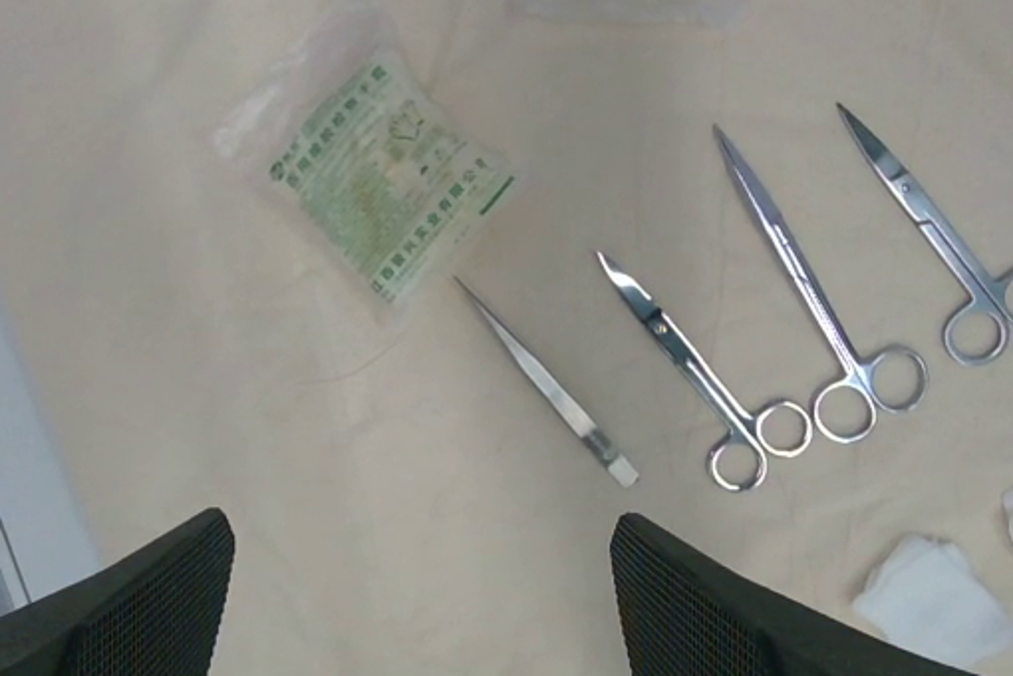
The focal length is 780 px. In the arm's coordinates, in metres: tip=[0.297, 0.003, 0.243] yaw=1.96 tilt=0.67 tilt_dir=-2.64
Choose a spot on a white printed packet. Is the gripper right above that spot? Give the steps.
White printed packet: pixel (340, 134)
Going straight down, the gripper lands at: (466, 369)
Gap right in the picture ≈ -0.054 m
Gap up in the picture ≈ 0.104 m
Picture right, in the arm's axes = (cos(yaw), sin(yaw)) = (cos(1.96), sin(1.96)) = (-0.379, 0.925)
Picture up, in the arm's axes = (-sin(yaw), cos(yaw)) = (-0.925, -0.379)
Move = gap right × picture right + gap up × picture up = -0.054 × (-0.379, 0.925) + 0.104 × (-0.925, -0.379) = (-0.076, -0.089) m
Target = tip + move = (0.297, 0.003) + (-0.076, -0.089) = (0.221, -0.086) m
Length of the move = √((-0.076)² + (-0.089)²) = 0.117 m
Lined up (within 0.02 m)? 0.117 ≥ 0.02, so no
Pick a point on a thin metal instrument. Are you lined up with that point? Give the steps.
Thin metal instrument: pixel (569, 410)
Going straight down, the gripper lands at: (466, 369)
Gap right in the picture ≈ 0.050 m
Gap up in the picture ≈ -0.018 m
Picture right, in the arm's axes = (cos(yaw), sin(yaw)) = (cos(1.96), sin(1.96)) = (-0.379, 0.925)
Picture up, in the arm's axes = (-sin(yaw), cos(yaw)) = (-0.925, -0.379)
Move = gap right × picture right + gap up × picture up = 0.050 × (-0.379, 0.925) + (-0.018) × (-0.925, -0.379) = (-0.002, 0.053) m
Target = tip + move = (0.297, 0.003) + (-0.002, 0.053) = (0.295, 0.056) m
Length of the move = √((-0.002)² + 0.053²) = 0.053 m
Lined up (within 0.02 m)? 0.053 ≥ 0.02, so no
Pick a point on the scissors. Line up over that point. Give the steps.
Scissors: pixel (990, 293)
Going straight down, the gripper lands at: (466, 369)
Gap right in the picture ≈ 0.237 m
Gap up in the picture ≈ 0.040 m
Picture right, in the arm's axes = (cos(yaw), sin(yaw)) = (cos(1.96), sin(1.96)) = (-0.379, 0.925)
Picture up, in the arm's axes = (-sin(yaw), cos(yaw)) = (-0.925, -0.379)
Move = gap right × picture right + gap up × picture up = 0.237 × (-0.379, 0.925) + 0.040 × (-0.925, -0.379) = (-0.127, 0.204) m
Target = tip + move = (0.297, 0.003) + (-0.127, 0.204) = (0.170, 0.207) m
Length of the move = √((-0.127)² + 0.204²) = 0.240 m
Lined up already (within 0.02 m)? 0.240 ≥ 0.02, so no
